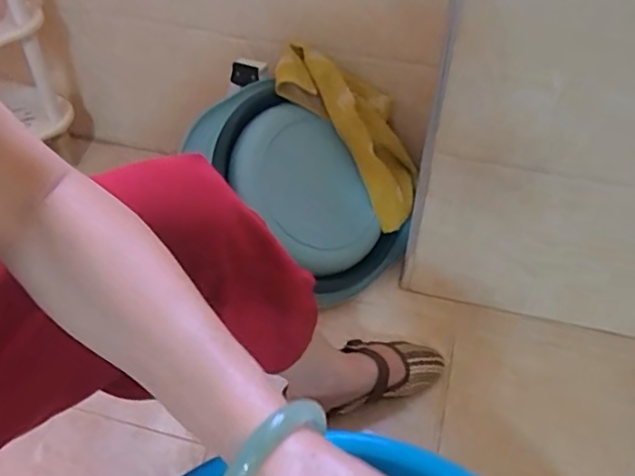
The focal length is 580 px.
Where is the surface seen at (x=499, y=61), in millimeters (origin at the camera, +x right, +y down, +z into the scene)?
(210, -203, 675)

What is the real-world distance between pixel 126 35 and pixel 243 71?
283 millimetres

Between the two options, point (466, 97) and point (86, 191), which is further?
point (466, 97)

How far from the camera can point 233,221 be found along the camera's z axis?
502mm

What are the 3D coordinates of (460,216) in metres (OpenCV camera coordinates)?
(0.216, -0.032, 0.879)

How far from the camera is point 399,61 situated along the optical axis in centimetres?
98.9

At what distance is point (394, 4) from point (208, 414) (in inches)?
31.89

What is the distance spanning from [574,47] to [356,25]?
421 mm

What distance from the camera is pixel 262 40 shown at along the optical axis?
100.5 centimetres

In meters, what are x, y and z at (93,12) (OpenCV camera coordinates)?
(-0.415, -0.419, 1.083)

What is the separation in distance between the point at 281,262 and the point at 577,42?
408mm

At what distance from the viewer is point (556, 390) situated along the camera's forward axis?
0.84 m

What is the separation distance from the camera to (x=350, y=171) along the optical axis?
0.95 m

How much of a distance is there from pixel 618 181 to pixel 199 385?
0.70 metres

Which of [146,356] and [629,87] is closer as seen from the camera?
[146,356]

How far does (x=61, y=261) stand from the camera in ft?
1.08

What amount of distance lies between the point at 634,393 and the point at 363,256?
0.45 metres

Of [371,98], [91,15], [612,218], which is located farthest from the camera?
[91,15]

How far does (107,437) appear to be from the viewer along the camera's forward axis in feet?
2.63

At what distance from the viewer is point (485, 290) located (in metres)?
0.95

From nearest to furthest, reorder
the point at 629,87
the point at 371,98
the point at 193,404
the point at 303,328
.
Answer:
1. the point at 193,404
2. the point at 303,328
3. the point at 629,87
4. the point at 371,98

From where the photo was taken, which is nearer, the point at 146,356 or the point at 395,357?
the point at 146,356

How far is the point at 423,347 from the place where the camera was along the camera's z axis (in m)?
0.87
